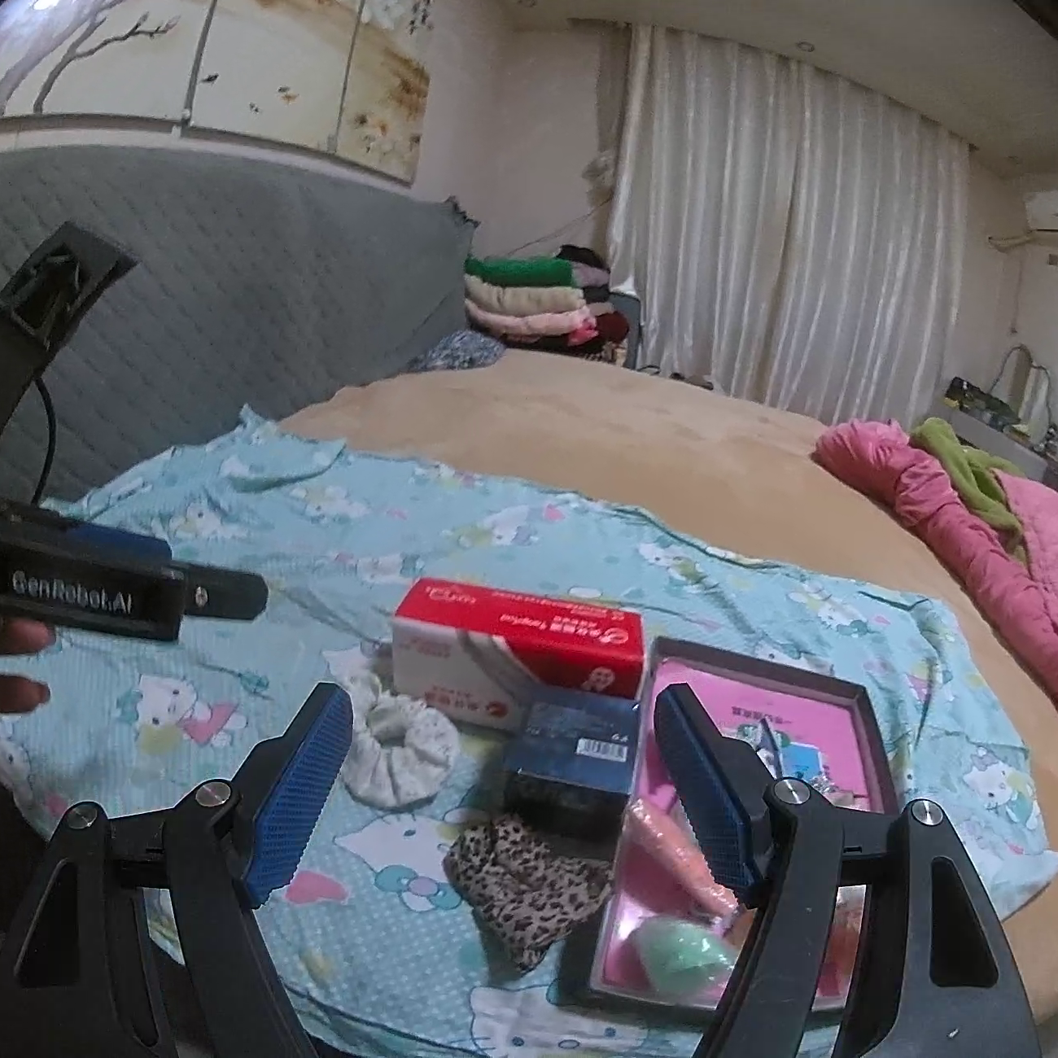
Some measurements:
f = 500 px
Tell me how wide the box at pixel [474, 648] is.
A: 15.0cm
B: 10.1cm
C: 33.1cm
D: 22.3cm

B

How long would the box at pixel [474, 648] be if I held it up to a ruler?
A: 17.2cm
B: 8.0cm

A

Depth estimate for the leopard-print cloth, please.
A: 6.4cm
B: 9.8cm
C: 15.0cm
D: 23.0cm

D

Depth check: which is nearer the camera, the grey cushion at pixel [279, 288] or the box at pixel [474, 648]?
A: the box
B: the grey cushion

A

